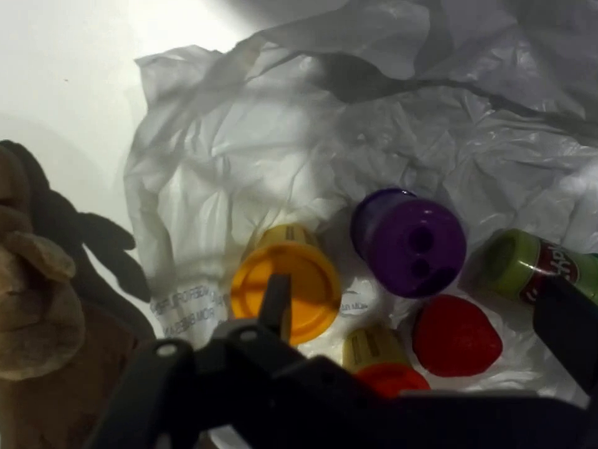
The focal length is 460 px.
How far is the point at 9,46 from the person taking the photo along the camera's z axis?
23.2 centimetres

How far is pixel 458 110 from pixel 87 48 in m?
0.19

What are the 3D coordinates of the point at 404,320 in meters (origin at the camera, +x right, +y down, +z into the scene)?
(0.062, 0.056, 0.265)

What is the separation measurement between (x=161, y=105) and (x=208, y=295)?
95 mm

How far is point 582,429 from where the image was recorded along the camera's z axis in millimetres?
75

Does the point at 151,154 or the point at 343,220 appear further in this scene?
the point at 343,220

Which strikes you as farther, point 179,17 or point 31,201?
point 31,201

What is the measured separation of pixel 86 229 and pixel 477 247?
218 millimetres

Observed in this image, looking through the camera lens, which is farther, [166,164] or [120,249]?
[120,249]

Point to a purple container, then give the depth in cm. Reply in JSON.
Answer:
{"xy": [418, 246], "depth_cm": 19.4}

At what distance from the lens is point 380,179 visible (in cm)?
24.3

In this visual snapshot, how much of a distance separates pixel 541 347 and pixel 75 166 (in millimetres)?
286

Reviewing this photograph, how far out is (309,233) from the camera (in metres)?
0.25

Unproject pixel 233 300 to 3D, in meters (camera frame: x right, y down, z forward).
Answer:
(-0.030, 0.035, 0.209)

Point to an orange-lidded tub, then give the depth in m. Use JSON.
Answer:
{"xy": [317, 274], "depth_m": 0.210}

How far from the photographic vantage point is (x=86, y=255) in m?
0.27

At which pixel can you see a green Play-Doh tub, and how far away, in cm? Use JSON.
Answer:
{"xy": [504, 259], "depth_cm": 23.5}

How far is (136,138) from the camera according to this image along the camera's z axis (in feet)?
0.60

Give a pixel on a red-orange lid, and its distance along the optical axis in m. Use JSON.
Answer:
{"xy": [393, 380], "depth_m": 0.227}

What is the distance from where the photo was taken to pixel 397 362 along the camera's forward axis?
9.10 inches

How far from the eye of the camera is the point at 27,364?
18.5cm
